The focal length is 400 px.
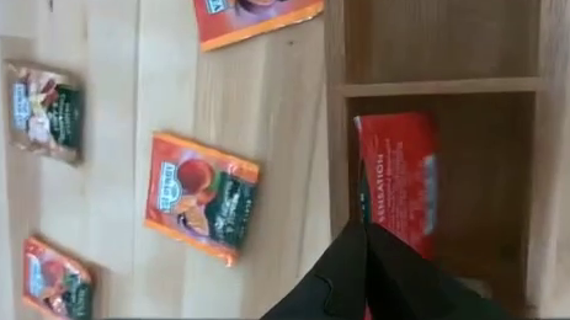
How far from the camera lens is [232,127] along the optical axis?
23.0 cm

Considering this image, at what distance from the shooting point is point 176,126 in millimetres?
248

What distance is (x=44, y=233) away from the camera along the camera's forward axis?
32.3cm

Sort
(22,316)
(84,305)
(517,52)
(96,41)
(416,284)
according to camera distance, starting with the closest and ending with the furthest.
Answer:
(416,284) → (517,52) → (96,41) → (84,305) → (22,316)

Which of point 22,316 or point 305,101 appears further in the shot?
point 22,316

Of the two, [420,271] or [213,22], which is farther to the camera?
[213,22]

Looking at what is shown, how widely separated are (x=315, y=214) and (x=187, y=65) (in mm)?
113

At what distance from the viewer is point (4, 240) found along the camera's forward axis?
13.76 inches

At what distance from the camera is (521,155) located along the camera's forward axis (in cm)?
16.1

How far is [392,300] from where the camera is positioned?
73 mm

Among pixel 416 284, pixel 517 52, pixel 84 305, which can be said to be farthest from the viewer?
pixel 84 305

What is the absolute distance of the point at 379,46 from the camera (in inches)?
7.13

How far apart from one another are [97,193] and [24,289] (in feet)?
0.423

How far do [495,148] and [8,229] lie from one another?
36.7 cm

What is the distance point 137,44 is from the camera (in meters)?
0.252

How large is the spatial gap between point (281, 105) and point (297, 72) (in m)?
0.020

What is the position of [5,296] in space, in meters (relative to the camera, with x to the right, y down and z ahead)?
(-0.238, 0.117, 0.363)

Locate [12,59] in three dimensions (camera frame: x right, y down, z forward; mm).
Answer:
(-195, -72, 308)

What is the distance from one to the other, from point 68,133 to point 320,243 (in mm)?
192

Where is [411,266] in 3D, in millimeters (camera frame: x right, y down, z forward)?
(25, 21, 75)

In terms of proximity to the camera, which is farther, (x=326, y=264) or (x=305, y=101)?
(x=305, y=101)

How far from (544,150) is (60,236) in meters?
0.324

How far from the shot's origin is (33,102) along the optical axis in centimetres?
29.6
